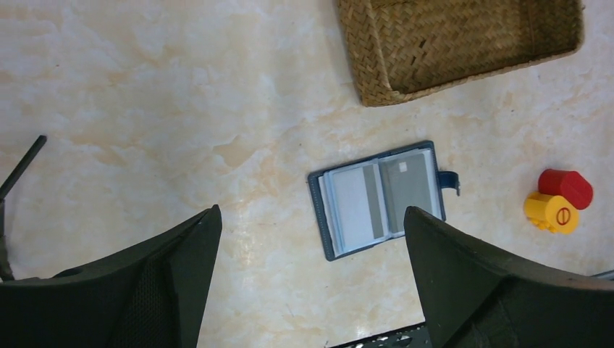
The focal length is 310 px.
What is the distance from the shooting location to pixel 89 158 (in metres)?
0.285

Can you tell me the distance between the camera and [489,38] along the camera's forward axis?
0.381 meters

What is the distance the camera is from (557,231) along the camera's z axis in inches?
16.20

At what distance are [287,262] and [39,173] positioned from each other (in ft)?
0.811

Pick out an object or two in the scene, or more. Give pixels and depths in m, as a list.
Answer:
- card holder (380, 198): 0.354 m

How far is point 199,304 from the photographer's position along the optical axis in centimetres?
12.0

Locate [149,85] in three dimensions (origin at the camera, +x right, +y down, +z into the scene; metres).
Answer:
(-0.152, -0.083, 0.291)

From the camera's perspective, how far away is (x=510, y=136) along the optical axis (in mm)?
410

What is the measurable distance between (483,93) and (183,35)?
352mm

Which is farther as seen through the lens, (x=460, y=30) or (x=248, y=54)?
(x=460, y=30)

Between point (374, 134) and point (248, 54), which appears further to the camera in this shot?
point (374, 134)

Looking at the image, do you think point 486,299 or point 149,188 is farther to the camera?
point 149,188

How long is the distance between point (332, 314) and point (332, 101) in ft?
0.810

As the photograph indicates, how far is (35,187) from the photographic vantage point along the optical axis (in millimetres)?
276

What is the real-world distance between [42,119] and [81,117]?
1.18 inches

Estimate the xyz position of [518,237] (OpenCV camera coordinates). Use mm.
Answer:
(289, 88, 433)

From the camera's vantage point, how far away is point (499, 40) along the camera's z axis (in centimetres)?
38.6

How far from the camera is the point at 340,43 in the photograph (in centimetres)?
33.6
